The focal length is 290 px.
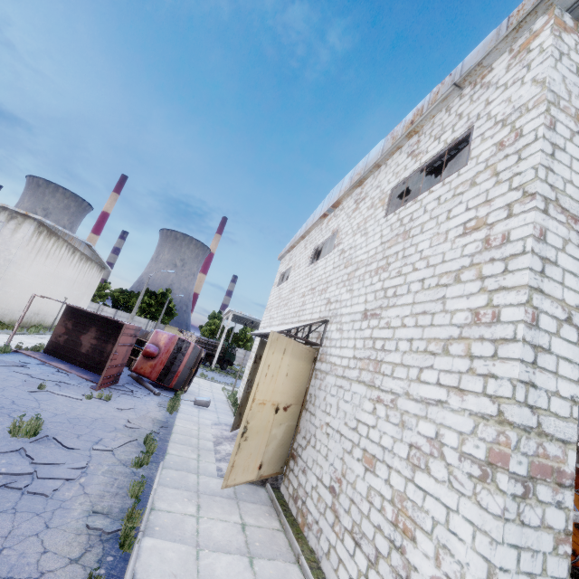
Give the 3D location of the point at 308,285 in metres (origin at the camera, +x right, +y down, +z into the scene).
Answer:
(0.87, -0.19, 13.52)

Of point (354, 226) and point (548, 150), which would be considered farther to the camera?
point (354, 226)

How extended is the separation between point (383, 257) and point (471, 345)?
12.7 ft

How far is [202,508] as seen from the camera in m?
6.49

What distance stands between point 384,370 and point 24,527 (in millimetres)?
6647

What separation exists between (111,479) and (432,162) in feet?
35.3

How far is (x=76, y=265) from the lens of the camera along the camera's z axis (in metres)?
28.7

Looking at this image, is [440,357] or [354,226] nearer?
[440,357]

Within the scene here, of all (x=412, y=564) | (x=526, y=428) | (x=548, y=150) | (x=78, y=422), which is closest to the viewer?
(x=526, y=428)

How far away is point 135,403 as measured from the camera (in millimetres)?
12875

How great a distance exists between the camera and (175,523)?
18.8 feet

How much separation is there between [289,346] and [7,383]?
1052 centimetres

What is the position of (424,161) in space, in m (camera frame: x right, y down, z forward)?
(3.54, -3.35, 7.58)

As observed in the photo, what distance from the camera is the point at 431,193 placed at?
6.80 metres

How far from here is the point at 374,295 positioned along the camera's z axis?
7543mm

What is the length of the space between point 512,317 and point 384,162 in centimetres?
773

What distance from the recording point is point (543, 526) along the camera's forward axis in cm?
337

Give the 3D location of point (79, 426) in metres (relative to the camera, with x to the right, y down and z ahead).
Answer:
(-6.34, 4.13, 8.73)

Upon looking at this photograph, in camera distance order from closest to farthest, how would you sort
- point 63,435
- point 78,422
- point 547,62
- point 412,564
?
1. point 412,564
2. point 547,62
3. point 63,435
4. point 78,422

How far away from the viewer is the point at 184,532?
5.55 m

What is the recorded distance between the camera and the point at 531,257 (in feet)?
13.2

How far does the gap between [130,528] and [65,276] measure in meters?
29.8

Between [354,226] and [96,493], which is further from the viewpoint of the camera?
[354,226]
